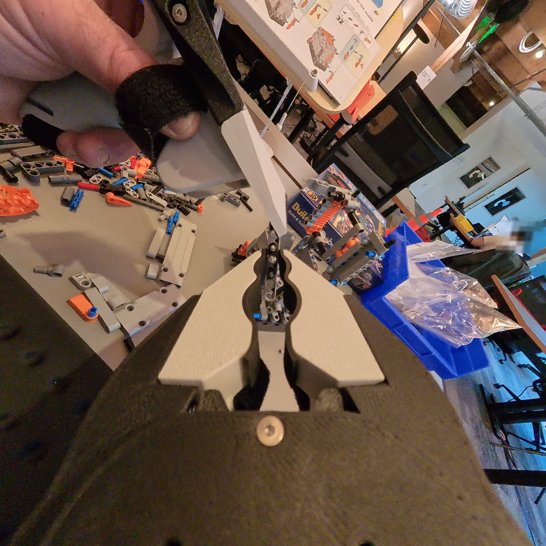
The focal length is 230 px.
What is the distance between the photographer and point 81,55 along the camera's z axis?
9.4 cm

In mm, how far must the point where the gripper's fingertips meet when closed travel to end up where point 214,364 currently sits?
97

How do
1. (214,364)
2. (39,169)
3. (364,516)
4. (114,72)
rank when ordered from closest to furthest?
1. (364,516)
2. (214,364)
3. (114,72)
4. (39,169)

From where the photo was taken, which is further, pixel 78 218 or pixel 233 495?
pixel 78 218

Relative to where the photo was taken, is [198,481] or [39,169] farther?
[39,169]

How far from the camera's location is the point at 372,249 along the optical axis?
207 millimetres

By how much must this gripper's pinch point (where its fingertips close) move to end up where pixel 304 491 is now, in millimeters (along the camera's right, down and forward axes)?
(5, 54, -111)

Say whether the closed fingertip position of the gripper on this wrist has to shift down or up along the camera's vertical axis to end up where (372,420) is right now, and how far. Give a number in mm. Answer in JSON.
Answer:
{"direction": "down", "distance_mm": 48}

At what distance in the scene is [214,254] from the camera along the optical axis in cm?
28.5

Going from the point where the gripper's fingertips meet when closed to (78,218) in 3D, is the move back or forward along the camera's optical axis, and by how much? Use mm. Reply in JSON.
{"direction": "forward", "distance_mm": 58}

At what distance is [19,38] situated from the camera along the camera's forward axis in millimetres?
90

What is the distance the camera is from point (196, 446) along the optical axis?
0.047 m

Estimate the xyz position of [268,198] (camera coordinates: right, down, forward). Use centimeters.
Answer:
(-0.3, -4.1, 12.5)

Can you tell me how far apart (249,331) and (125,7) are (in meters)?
0.164

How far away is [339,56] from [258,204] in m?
0.269

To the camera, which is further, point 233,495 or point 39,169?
point 39,169

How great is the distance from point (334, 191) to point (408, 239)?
46.8 centimetres

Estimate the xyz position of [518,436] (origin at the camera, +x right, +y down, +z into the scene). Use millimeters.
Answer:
(2375, 1578, 2213)

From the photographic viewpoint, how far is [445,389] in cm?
201.5

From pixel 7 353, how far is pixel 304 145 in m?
3.544

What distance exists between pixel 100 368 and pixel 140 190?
0.635ft

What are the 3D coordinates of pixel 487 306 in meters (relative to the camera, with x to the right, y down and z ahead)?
(0.400, 0.062, 0.428)

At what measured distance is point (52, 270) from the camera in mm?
174

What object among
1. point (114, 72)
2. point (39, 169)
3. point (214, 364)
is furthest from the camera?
point (39, 169)

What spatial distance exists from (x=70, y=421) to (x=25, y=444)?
1.8cm

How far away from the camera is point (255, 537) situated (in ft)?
0.121

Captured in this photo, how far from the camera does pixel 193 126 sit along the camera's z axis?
0.365ft
